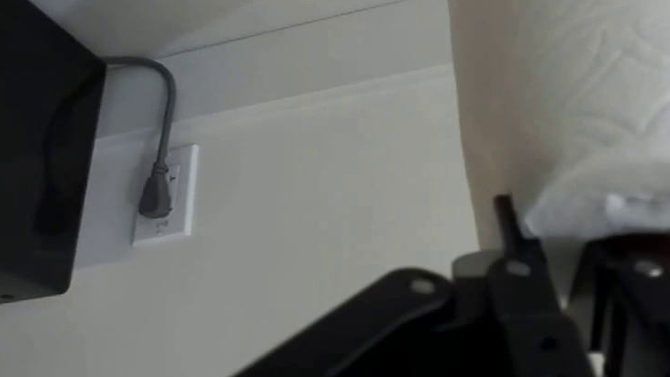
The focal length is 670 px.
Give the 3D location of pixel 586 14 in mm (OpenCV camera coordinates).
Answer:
(54, -37, 138)

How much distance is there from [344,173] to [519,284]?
22.36 inches

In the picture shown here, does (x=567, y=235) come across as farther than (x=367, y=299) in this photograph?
Yes

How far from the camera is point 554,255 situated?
14.5 cm

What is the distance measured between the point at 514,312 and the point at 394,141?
58.3 cm

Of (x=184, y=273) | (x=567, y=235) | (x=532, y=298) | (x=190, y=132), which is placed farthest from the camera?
(x=190, y=132)

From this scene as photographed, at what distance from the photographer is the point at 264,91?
0.765 metres

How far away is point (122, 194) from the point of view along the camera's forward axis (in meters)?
0.766

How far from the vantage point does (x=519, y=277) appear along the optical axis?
0.121m

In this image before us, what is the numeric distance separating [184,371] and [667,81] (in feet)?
1.963

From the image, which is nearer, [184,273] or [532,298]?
[532,298]

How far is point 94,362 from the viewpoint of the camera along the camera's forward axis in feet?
2.267

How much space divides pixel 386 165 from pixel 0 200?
35.5cm

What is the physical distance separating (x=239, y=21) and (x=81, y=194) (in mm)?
256

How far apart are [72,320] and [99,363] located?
0.060 m

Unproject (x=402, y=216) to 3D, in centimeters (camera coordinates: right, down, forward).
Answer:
(6.5, 2.7, 64.4)

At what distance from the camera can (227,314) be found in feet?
2.178

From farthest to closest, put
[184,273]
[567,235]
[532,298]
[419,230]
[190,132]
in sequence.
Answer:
[190,132], [184,273], [419,230], [567,235], [532,298]

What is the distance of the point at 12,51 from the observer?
2.309ft

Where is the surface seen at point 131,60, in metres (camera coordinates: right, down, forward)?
(-0.239, -0.152, 0.834)

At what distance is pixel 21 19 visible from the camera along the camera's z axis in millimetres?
723

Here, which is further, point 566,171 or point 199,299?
point 199,299

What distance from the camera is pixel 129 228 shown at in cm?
74.4
